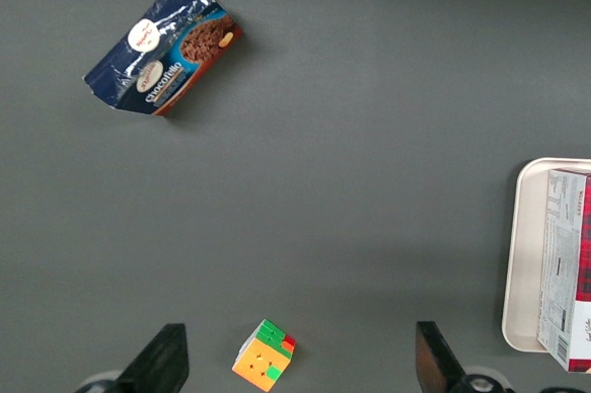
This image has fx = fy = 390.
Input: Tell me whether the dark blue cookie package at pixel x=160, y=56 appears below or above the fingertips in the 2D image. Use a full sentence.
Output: In the 2D image, the dark blue cookie package at pixel x=160, y=56 is above the fingertips.
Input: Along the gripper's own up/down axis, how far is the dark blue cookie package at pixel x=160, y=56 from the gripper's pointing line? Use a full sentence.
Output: In tool coordinates, the vertical delta from the gripper's pointing axis to the dark blue cookie package at pixel x=160, y=56 is 6.1 inches up.
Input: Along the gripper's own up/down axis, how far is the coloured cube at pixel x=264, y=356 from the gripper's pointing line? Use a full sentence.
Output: In tool coordinates, the vertical delta from the gripper's pointing axis to the coloured cube at pixel x=264, y=356 is 8.0 inches down.
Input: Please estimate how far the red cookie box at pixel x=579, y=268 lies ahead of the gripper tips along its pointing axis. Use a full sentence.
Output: The approach depth from the fingertips to the red cookie box at pixel x=579, y=268 is about 10.7 inches.
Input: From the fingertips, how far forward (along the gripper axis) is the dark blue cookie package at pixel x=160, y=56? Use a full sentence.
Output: Looking down the gripper's axis, the fingertips are behind the dark blue cookie package at pixel x=160, y=56 by 10.6 inches.
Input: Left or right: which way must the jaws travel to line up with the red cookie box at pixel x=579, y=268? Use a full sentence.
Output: The side of the gripper that the red cookie box at pixel x=579, y=268 is on is the right.
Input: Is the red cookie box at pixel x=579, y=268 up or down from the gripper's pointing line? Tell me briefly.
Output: Move the gripper down.
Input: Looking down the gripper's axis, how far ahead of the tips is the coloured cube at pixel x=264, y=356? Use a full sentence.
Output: Along the gripper's pointing direction, the coloured cube at pixel x=264, y=356 lies ahead of the fingertips by 12.1 inches.
